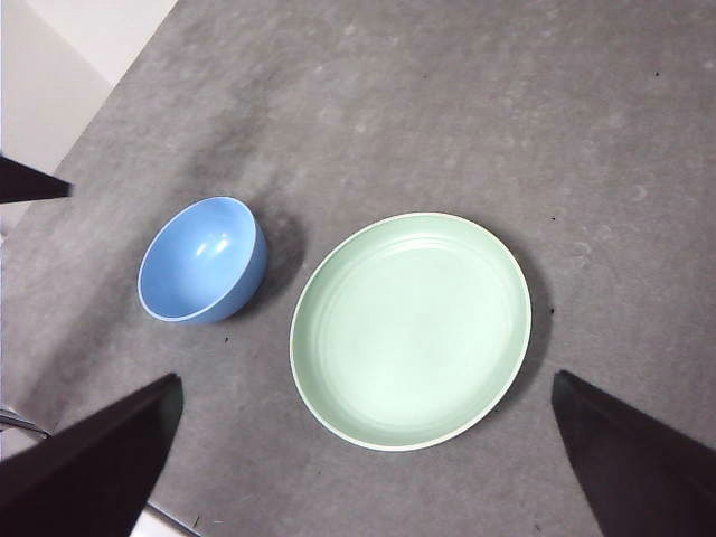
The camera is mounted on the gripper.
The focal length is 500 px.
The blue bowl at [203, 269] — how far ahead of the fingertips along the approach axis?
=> 15.4 inches
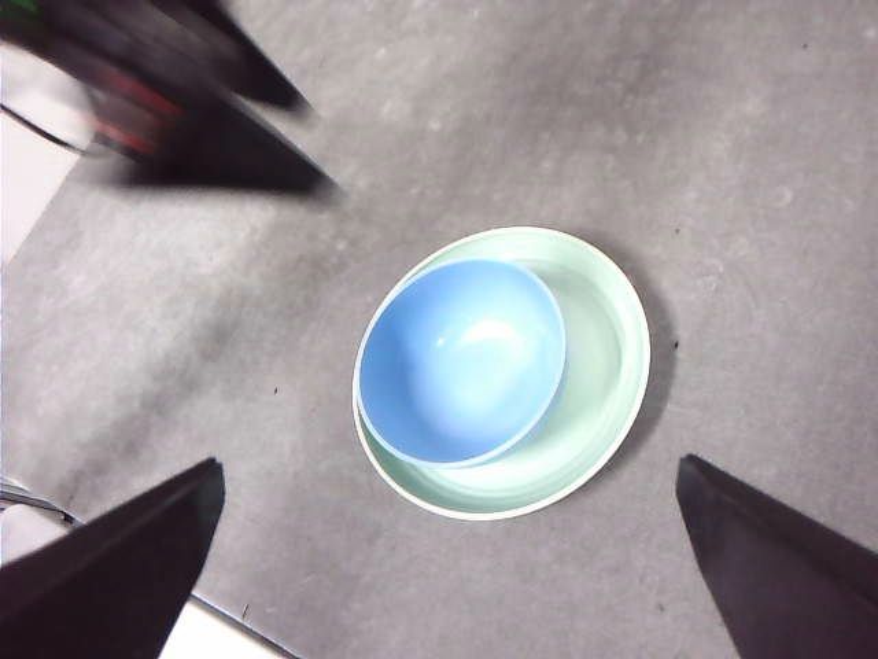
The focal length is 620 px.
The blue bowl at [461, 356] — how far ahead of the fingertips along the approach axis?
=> 11.2 inches
